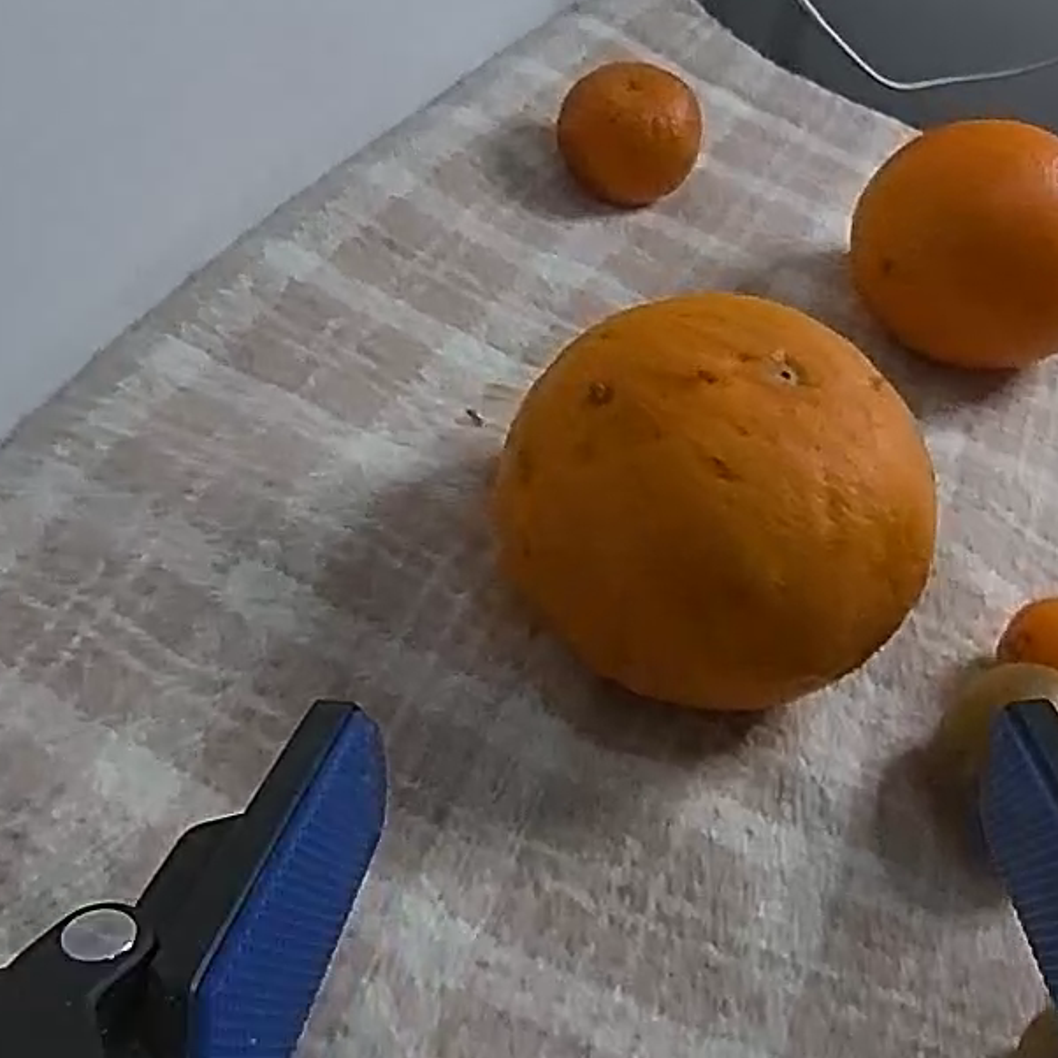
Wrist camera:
[INFO] gripper opening for the big orange: 6.8 cm.
[INFO] measured distance the big orange at (716, 500) to the checked cloth at (672, 1044): 7.9 cm.
